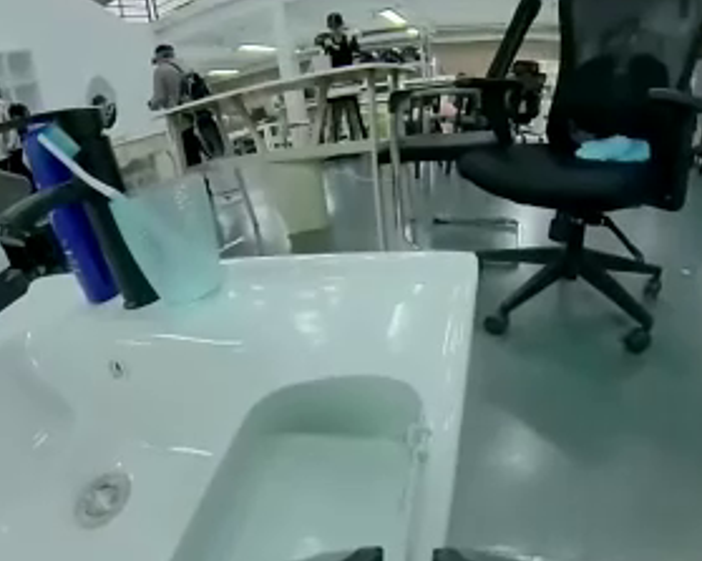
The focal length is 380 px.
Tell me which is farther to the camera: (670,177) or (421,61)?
(421,61)

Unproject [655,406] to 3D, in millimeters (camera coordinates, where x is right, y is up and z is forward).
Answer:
(681, -259, 652)

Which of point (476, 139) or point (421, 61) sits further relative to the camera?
point (421, 61)

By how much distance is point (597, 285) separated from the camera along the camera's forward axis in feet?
3.06

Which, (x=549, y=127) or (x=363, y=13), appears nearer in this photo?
(x=549, y=127)

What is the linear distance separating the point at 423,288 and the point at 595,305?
1.04 metres

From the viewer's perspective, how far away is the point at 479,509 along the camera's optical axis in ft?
1.85

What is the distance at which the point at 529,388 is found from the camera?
2.582 ft

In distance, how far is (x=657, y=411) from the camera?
63.7 centimetres

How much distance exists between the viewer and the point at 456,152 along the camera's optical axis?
127.8cm

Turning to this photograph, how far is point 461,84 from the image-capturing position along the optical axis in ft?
3.42

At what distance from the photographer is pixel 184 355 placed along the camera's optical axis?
0.26 m

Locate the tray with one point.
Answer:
[303, 466]

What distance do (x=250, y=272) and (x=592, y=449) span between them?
708mm

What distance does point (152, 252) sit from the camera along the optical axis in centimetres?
30.2

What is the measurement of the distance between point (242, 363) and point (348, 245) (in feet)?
5.20

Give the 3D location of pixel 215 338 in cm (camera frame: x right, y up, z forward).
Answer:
(-9.8, -3.9, 26.9)

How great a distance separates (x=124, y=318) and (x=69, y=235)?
0.336 feet
